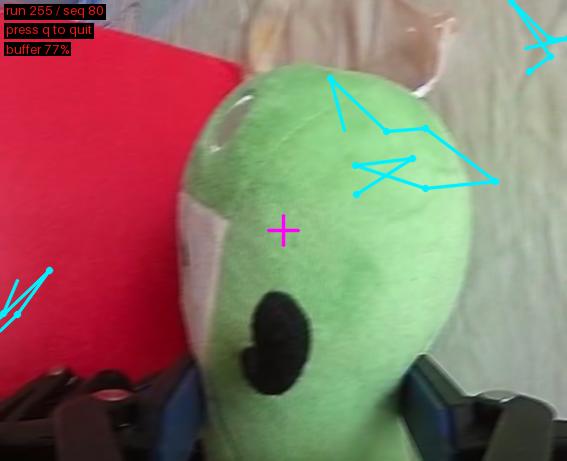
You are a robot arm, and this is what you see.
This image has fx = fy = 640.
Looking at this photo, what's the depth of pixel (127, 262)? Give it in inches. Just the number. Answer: 11.0
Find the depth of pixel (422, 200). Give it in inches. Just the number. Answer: 4.9
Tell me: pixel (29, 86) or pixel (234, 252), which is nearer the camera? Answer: pixel (234, 252)
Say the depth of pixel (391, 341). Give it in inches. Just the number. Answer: 4.8
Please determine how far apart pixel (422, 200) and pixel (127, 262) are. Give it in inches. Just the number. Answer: 7.2
